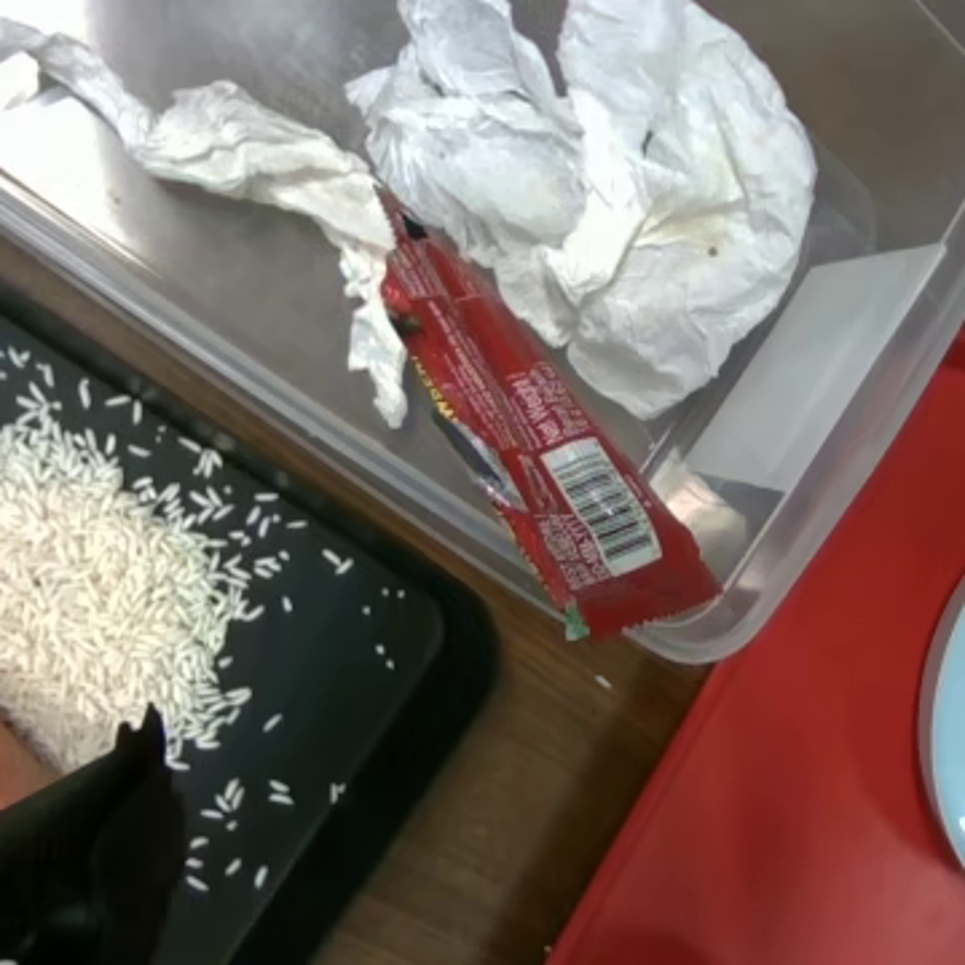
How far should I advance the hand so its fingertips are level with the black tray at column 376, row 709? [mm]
~148 millimetres
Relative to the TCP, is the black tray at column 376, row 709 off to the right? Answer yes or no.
No
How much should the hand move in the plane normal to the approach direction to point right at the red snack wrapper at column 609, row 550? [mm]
Right: 4 millimetres and down: 25 millimetres
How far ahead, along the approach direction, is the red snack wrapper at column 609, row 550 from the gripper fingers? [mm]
~95 millimetres
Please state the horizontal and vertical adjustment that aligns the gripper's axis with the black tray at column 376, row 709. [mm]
Left: 70 millimetres and down: 115 millimetres
